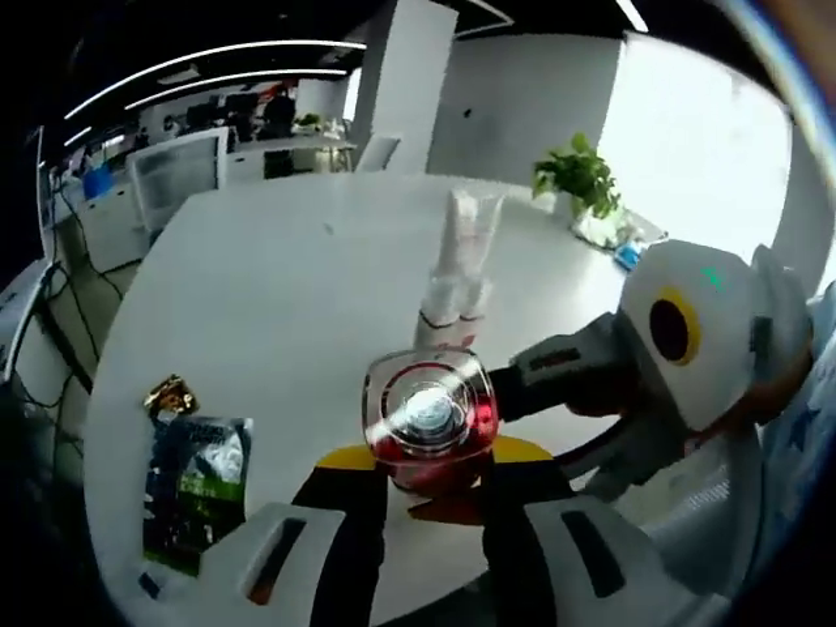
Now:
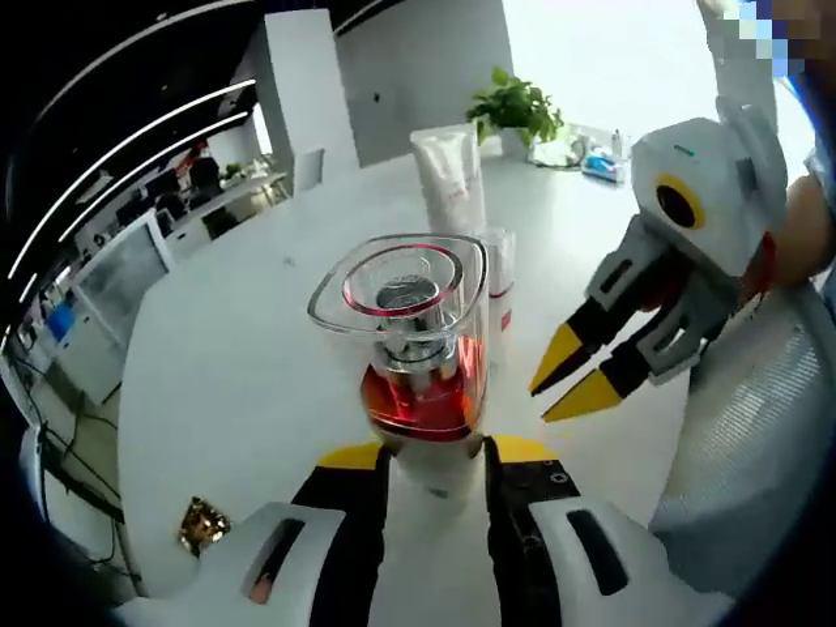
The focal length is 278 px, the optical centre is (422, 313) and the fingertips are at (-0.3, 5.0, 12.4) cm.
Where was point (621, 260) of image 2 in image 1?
[568, 346]
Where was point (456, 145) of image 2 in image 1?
[482, 203]
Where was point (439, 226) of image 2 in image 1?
[445, 255]
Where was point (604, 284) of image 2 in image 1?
[535, 360]
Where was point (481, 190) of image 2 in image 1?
[489, 243]
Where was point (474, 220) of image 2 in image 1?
[475, 260]
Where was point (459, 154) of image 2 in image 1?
[482, 210]
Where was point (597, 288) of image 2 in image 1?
[527, 359]
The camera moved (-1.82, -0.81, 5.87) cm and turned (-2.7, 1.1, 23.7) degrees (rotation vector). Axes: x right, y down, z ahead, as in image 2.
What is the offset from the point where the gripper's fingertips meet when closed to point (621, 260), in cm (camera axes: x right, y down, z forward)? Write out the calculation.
Same point in image 1: (568, 346)
Lens distortion: too large to triangulate
Depth ≈ 13.0 cm
Right of the camera ≈ 11.6 cm
Down from the camera ≈ -3.1 cm
From the fingertips = (right, down, depth) - fingertips = (11.6, -3.1, 13.0) - (-0.3, 5.0, 12.4) = (11.9, -8.1, 0.6) cm
Would the fingertips close on that exact spot? no
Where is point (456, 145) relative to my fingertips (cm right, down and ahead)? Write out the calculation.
Same point in image 1: (482, 203)
Lens distortion: too large to triangulate
Depth ≈ 14.8 cm
Right of the camera ≈ 2.1 cm
Down from the camera ≈ -10.4 cm
From the fingertips = (right, down, depth) - fingertips = (2.1, -10.4, 14.8) - (-0.3, 5.0, 12.4) = (2.4, -15.4, 2.4) cm
Would the fingertips close on that exact spot? no
